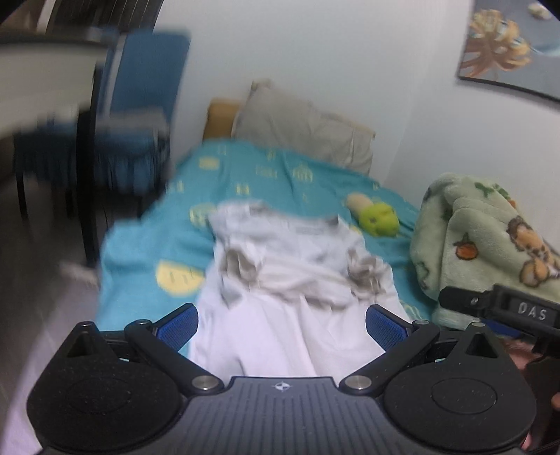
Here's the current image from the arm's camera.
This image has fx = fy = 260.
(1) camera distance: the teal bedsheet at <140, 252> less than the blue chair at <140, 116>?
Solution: yes
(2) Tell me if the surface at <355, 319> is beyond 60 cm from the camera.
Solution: no
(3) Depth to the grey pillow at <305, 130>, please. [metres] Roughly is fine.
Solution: 1.11 m
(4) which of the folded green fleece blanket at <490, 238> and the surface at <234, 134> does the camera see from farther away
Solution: the surface at <234, 134>
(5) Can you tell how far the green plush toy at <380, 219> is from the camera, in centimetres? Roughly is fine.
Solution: 69 cm
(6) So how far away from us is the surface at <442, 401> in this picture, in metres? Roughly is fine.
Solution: 0.04 m
